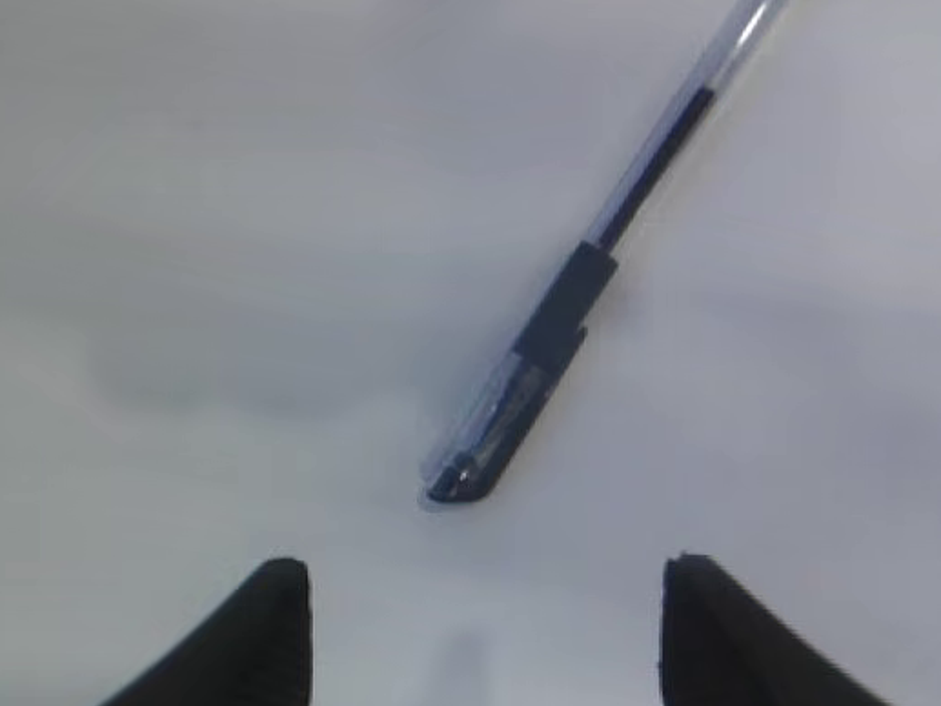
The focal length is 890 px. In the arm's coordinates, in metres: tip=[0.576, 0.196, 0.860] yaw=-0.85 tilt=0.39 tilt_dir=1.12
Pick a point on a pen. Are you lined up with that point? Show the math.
Pen: pixel (514, 397)
Where the gripper would land: (543, 517)
Gap right in the image ~ -0.006 m
Gap up in the image ~ 0.028 m
Image right, in the arm's axes = (cos(yaw), sin(yaw)) = (cos(-0.85), sin(-0.85)) = (0.660, -0.751)
Image up, in the arm's axes = (-sin(yaw), cos(yaw)) = (0.751, 0.660)
Move = gap right * image right + gap up * image up = -0.006 * (0.660, -0.751) + 0.028 * (0.751, 0.660) = (0.017, 0.023) m
Goal = tip + move = (0.576, 0.196) + (0.017, 0.023) = (0.593, 0.219) m
Length of the move = sqrt(0.017**2 + 0.023**2) = 0.029 m
Lined up (within 0.02 m)? 0.029 >= 0.02, so no
